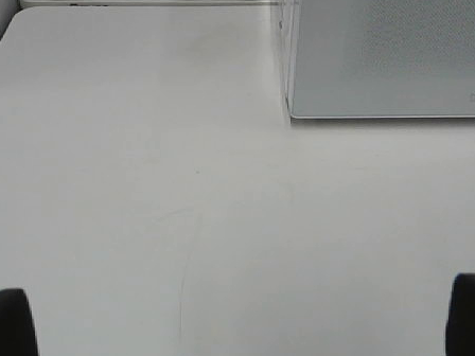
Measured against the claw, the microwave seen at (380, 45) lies right.
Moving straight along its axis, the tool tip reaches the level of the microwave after 36.5 centimetres.
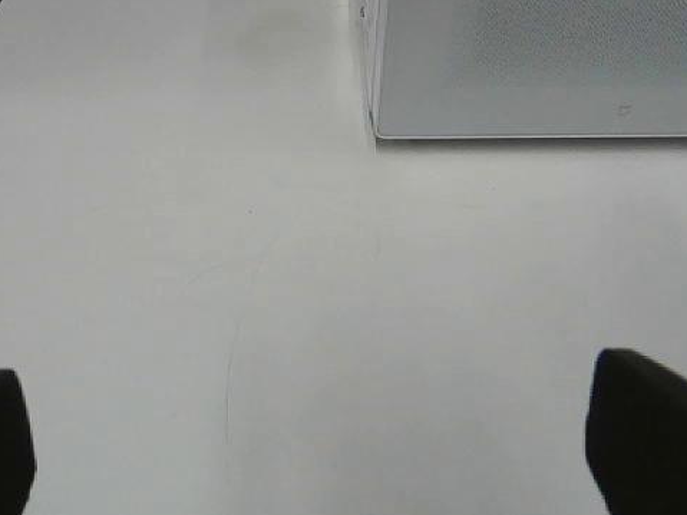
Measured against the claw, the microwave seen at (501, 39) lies right.
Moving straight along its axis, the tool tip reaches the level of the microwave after 38.8 centimetres.
